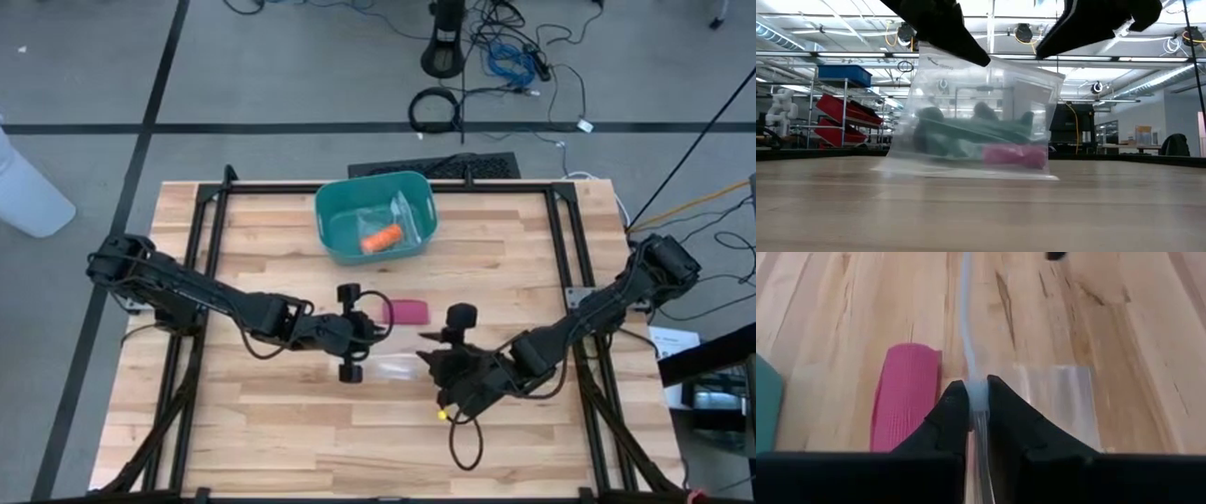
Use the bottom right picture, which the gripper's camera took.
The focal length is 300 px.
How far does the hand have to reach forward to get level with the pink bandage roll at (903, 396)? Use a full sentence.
The along-axis distance from the fingertips to the pink bandage roll at (903, 396) works out to 117 mm.
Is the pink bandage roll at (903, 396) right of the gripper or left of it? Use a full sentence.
Horizontally, the pink bandage roll at (903, 396) is offset from the gripper to the left.
